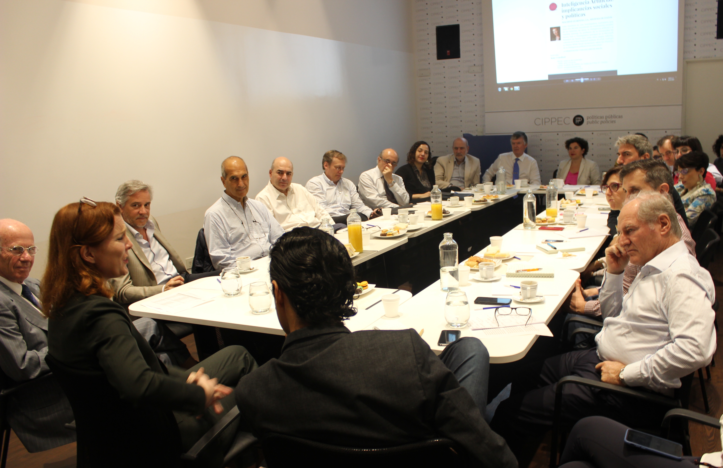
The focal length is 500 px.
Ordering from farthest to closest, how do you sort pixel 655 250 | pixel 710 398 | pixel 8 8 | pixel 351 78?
pixel 351 78
pixel 8 8
pixel 710 398
pixel 655 250

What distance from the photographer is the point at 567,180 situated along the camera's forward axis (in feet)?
23.4

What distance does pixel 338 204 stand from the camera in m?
5.80

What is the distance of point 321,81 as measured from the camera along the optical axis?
640cm

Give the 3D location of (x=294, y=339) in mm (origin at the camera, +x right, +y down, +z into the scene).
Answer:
(-166, 262, 1234)

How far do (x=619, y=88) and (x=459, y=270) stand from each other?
20.0ft

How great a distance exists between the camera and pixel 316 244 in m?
1.34

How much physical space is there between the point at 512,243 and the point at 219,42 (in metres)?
3.57

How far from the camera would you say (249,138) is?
17.7 ft

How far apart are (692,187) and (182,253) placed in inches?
185

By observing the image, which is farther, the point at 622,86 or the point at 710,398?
the point at 622,86

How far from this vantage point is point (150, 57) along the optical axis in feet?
14.4

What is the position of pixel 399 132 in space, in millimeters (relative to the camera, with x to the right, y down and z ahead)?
(631, -1694, 8305)

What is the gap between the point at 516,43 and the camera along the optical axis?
7578 mm

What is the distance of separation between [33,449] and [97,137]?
2.66m

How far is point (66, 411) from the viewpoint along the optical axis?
2209 mm

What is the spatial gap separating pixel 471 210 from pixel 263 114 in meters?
2.52

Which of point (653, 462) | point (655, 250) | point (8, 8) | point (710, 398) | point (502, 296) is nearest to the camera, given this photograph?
point (653, 462)

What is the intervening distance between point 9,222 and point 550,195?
401 centimetres

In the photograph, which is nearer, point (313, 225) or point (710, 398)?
point (710, 398)

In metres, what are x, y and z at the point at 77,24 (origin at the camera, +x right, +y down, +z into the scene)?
(-2.20, -1.62, 3.85)

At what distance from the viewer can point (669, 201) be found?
1887mm

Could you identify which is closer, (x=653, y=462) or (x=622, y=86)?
(x=653, y=462)
